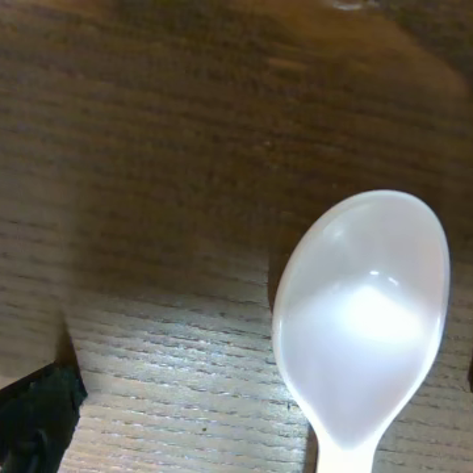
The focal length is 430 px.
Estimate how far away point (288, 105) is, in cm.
7.3
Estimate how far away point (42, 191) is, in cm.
7.8
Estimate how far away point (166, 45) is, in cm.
6.9
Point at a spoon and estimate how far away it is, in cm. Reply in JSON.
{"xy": [361, 300], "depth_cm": 7.9}
